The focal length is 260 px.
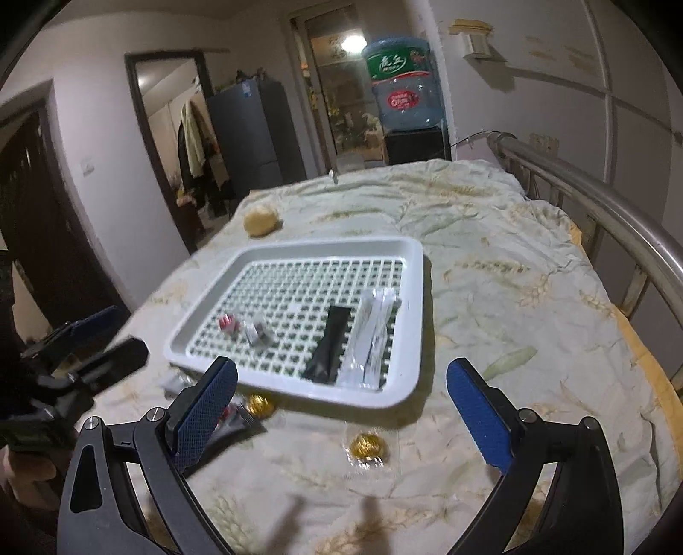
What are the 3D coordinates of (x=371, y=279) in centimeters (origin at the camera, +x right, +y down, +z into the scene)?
(4.3, -0.8, 34.8)

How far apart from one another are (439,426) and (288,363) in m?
0.165

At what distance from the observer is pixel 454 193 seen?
52.3 cm

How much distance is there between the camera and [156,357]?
0.318 metres

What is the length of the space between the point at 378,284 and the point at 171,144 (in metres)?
4.519

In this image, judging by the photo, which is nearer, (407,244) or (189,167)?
(407,244)

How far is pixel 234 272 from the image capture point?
1.399 ft

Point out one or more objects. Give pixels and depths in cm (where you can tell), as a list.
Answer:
- white slotted tray [409, 273]
- steel bed rail [598, 205]
- water dispenser bottle [401, 94]
- bread roll [261, 221]: 55.2 cm
- grey candy [258, 333]: 28.7 cm
- black sachet [328, 346]: 25.9 cm

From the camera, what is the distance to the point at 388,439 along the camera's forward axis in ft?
0.624

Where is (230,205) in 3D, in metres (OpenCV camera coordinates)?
(-1.499, -1.097, 3.289)

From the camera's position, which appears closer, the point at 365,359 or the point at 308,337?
the point at 365,359

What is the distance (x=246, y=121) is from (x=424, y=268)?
2.067 meters

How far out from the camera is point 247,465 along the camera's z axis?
0.186 m

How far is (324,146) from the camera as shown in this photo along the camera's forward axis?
98.14 inches

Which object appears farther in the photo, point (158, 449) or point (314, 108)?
point (314, 108)

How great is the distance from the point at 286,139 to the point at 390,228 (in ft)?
6.635

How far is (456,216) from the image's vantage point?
46.7 cm

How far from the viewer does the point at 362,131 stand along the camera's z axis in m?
2.429
